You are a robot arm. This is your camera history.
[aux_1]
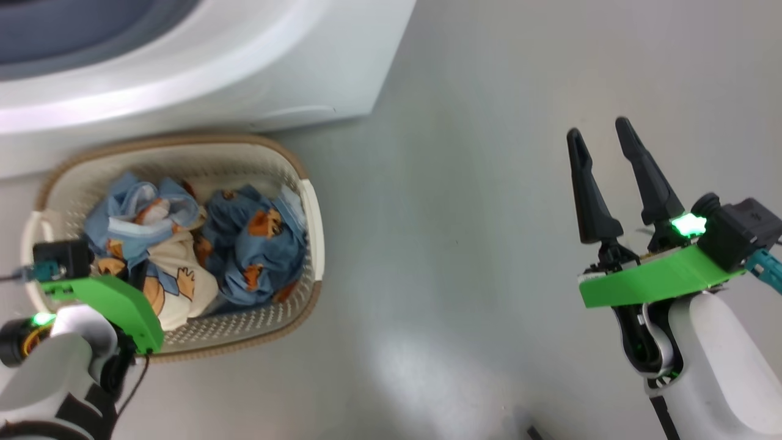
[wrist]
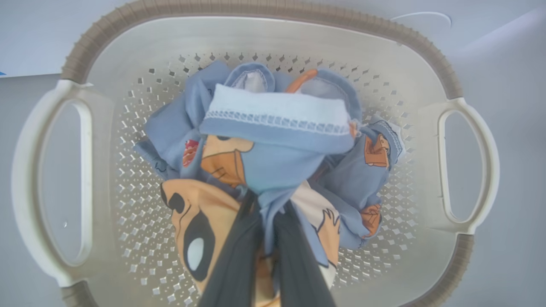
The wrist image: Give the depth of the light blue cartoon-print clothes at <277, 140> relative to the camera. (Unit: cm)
Approx. 8.5 cm
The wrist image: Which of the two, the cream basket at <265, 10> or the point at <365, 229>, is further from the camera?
The point at <365, 229>
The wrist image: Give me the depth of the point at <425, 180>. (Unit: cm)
Approx. 21.0 cm
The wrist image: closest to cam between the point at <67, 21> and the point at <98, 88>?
The point at <98, 88>
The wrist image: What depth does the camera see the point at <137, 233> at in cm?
Approx. 15.3 cm
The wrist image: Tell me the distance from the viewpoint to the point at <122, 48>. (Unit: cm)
Approx. 13.2 cm
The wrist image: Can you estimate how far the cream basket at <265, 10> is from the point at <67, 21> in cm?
Approx. 15.2 cm
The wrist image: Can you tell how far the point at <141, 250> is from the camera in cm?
Approx. 15.2 cm
